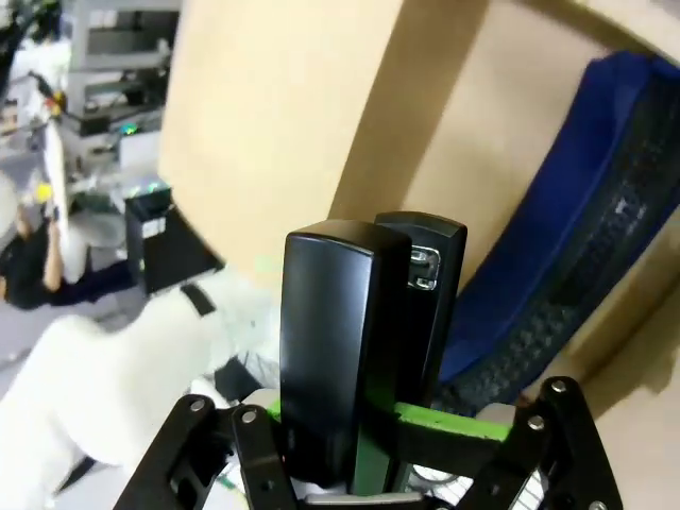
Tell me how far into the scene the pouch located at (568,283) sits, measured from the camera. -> around 13 centimetres
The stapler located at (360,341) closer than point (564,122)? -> yes
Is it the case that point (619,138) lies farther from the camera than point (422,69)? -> no
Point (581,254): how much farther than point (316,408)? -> around 3 centimetres
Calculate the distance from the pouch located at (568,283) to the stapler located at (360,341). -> around 9 centimetres
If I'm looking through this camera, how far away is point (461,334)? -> around 20 centimetres
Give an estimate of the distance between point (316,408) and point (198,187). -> around 24 centimetres
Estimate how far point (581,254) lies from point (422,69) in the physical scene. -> around 13 centimetres
